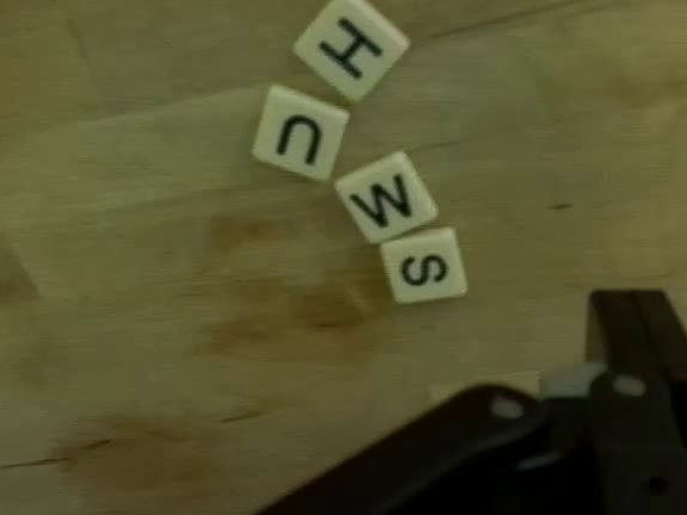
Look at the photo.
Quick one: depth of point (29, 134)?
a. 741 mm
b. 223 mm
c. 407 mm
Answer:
b.
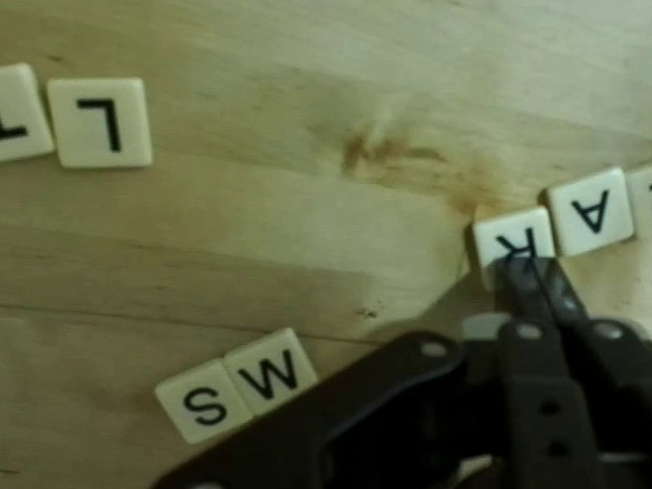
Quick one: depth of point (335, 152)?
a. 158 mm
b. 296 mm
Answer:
a.
